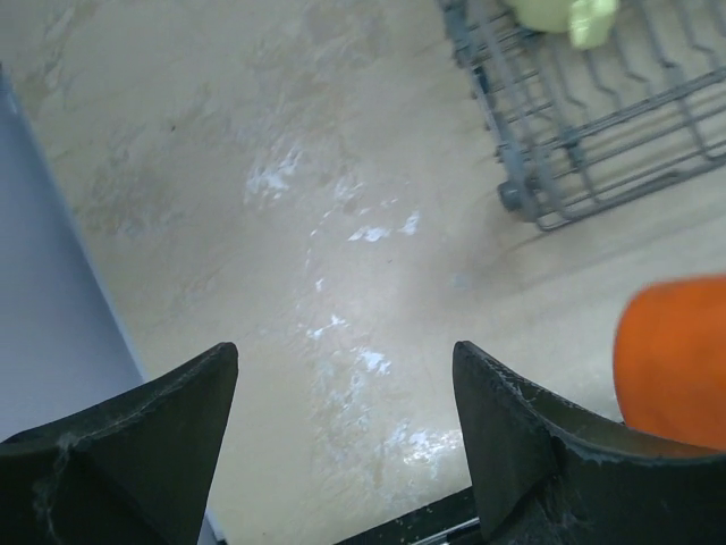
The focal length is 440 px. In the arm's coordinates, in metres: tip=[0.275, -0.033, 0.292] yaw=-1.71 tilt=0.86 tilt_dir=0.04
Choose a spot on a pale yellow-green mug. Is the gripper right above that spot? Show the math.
Pale yellow-green mug: pixel (588, 19)
Spot straight below the gripper: (415, 304)
Offset right in the picture: about 0.131 m
Offset up in the picture: about 0.207 m
Picture right, in the arm's axes = (cos(yaw), sin(yaw)) = (cos(-1.71), sin(-1.71)) = (-0.139, -0.990)
Picture up, in the arm's axes = (-sin(yaw), cos(yaw)) = (0.990, -0.139)
Move = offset right * picture right + offset up * picture up = 0.131 * (-0.139, -0.990) + 0.207 * (0.990, -0.139) = (0.187, -0.158) m
New position = tip + move = (0.275, -0.033) + (0.187, -0.158) = (0.462, -0.191) m
Distance to move = sqrt(0.187^2 + (-0.158)^2) = 0.245 m
Lined up (within 0.02 m)? 0.245 >= 0.02, so no
